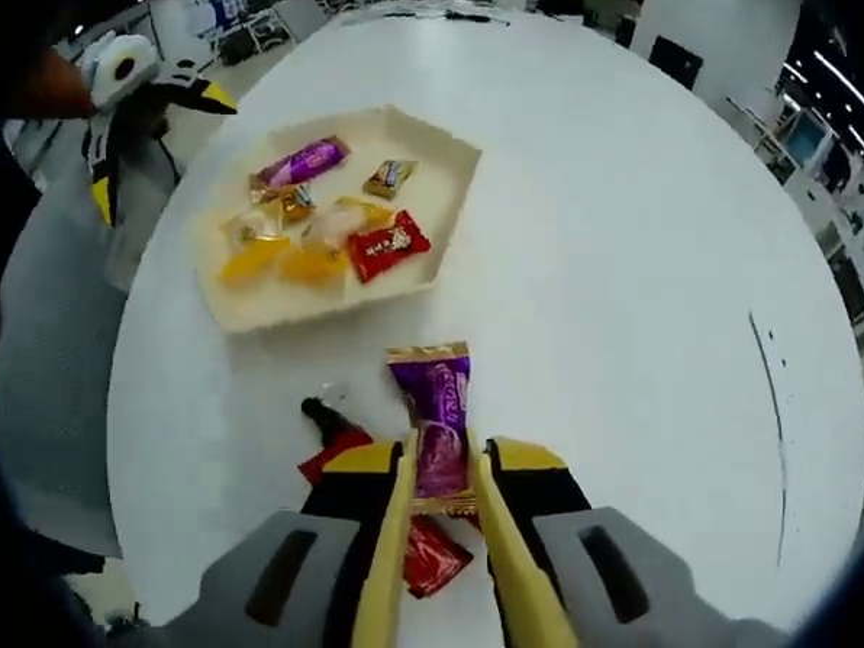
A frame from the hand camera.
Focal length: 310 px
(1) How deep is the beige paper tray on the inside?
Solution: About 2.5 cm.
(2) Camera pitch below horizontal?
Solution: About 66 degrees.
